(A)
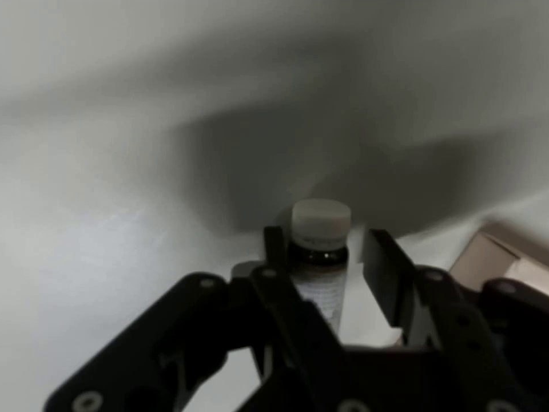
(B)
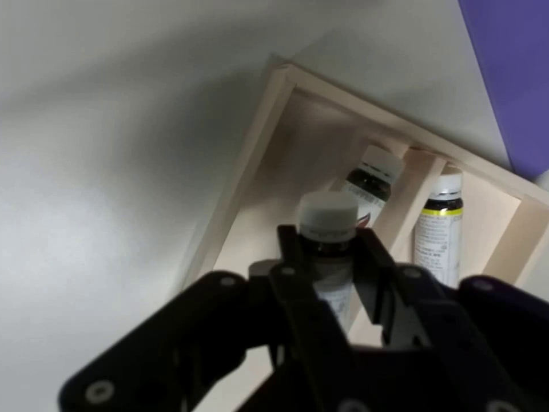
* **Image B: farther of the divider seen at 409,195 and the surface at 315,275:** The divider seen at 409,195
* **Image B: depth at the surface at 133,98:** 20 centimeters
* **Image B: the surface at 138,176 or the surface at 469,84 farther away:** The surface at 469,84
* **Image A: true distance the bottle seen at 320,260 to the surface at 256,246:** 3 centimeters
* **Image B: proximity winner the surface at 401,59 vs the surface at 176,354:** The surface at 176,354
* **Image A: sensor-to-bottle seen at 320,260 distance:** 16 centimeters
